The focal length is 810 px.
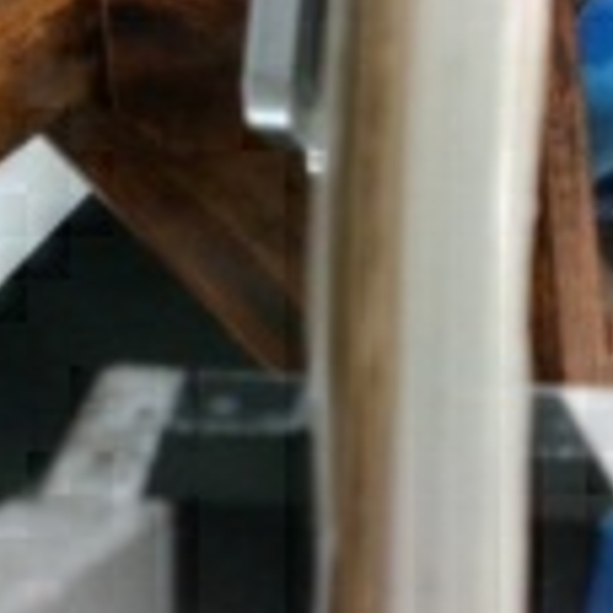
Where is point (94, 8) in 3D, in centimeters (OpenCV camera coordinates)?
(-8.0, -11.3, 31.8)

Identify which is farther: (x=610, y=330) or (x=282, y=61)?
(x=610, y=330)

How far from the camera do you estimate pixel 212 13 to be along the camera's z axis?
0.30 meters

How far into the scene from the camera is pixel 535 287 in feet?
0.72

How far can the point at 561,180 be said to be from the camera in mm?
215

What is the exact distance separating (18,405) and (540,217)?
49.1 cm

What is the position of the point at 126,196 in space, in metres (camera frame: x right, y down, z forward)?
(-0.079, -0.048, 0.363)

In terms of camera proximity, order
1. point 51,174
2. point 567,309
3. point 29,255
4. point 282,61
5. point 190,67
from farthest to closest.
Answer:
point 29,255, point 51,174, point 190,67, point 567,309, point 282,61

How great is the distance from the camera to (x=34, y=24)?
29.7cm

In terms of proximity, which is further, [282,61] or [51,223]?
[51,223]

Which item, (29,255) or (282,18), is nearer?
(282,18)

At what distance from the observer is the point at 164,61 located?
0.33 m

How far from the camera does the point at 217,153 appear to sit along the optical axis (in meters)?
0.37

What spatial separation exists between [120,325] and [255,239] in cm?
27.9

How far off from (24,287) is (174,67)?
0.30m

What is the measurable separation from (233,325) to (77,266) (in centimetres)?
30.1

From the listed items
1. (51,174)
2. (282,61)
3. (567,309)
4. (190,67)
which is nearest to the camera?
(282,61)

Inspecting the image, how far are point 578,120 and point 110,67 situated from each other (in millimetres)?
196

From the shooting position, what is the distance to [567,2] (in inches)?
9.18

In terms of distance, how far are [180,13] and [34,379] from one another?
15.06 inches

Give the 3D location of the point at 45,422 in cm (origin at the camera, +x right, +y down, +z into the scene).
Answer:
(-19.4, 8.6, 61.5)

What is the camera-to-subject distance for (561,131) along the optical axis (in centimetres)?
21.9

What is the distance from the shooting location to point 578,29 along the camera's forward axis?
24.5 cm
